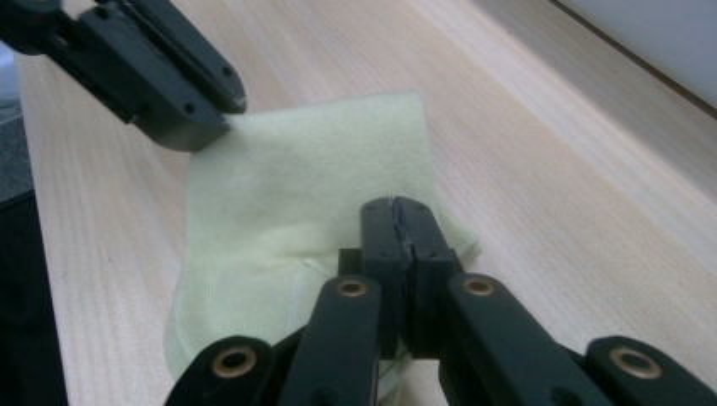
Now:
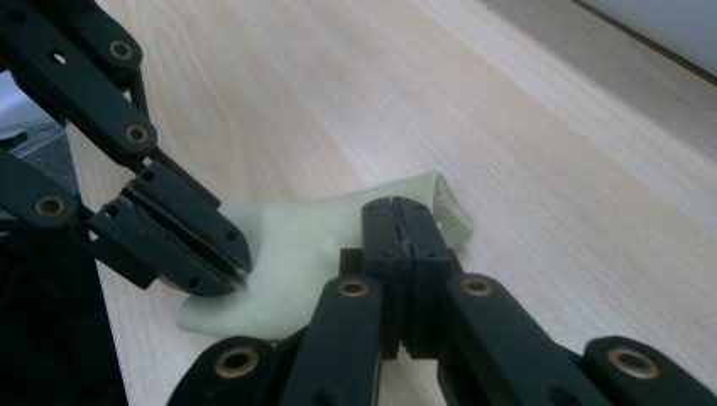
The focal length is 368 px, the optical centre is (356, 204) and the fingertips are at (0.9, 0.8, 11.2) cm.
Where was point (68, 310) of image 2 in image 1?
[17, 333]
